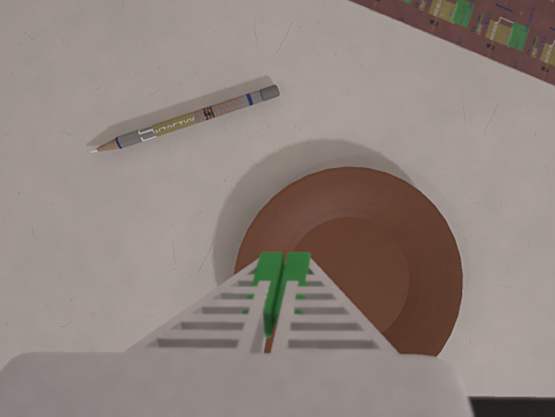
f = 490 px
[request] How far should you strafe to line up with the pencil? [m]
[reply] Left: 0.085m.
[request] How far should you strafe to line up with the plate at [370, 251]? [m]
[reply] Right: 0.038m.
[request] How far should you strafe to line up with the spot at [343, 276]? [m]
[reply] Right: 0.020m.
